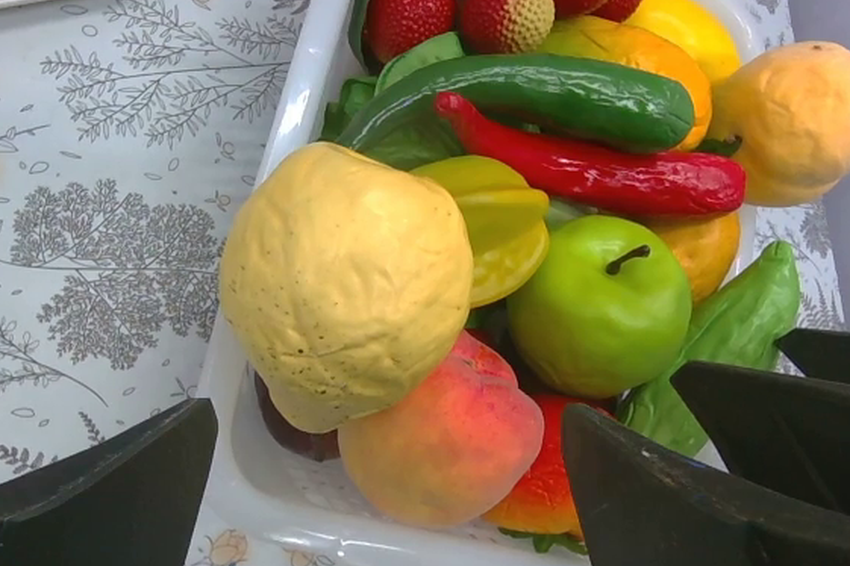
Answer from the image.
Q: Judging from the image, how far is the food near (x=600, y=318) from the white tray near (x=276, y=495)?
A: 5.5 inches.
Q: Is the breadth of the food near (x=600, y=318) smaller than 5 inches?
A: Yes.
